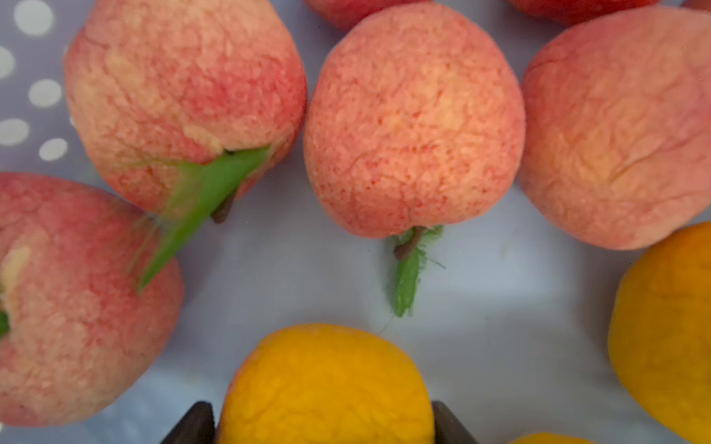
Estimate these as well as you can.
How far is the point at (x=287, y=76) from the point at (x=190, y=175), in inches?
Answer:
1.3 in
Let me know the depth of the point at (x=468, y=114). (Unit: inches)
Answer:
3.0 in
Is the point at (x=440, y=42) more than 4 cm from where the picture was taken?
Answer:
Yes
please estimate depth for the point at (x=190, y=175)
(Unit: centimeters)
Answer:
7.6 cm
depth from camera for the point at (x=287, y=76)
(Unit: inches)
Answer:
3.3 in
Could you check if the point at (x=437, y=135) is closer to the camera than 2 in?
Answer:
No
